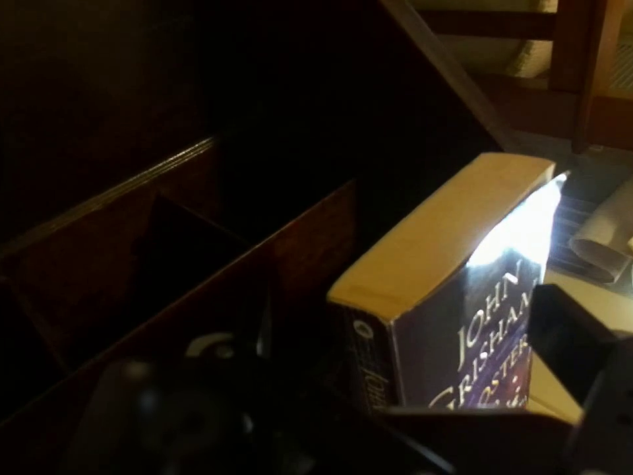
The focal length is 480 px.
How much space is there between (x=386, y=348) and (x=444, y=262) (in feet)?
0.12

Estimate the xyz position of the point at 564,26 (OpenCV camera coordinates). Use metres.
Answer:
(0.338, -0.288, 0.663)

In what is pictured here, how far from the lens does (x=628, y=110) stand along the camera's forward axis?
2.191 ft

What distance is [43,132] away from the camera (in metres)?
0.32

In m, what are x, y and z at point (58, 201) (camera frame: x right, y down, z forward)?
(-0.180, -0.025, 0.337)

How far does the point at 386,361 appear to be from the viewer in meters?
0.16

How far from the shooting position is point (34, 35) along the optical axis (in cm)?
29.7

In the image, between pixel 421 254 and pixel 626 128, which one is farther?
pixel 626 128

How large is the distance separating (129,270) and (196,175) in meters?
0.09

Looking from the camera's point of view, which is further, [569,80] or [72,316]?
[569,80]

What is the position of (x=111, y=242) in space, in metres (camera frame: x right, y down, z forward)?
(-0.156, 0.004, 0.368)

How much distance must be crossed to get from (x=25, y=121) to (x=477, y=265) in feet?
0.95

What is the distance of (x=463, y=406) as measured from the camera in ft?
0.67

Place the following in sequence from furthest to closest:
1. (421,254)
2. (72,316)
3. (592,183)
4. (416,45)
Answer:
(592,183) → (72,316) → (416,45) → (421,254)

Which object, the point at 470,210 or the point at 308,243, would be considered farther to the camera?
the point at 308,243

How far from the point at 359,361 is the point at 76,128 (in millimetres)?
266

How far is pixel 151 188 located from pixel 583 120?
63.0 cm

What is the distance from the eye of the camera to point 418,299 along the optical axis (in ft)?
0.50

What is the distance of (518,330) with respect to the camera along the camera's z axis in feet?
0.77

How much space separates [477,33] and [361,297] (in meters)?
0.74

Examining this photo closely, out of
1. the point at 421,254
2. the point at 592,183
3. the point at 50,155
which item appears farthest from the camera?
the point at 592,183

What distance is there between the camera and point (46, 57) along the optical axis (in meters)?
0.30

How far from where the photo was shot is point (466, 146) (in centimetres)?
29.0
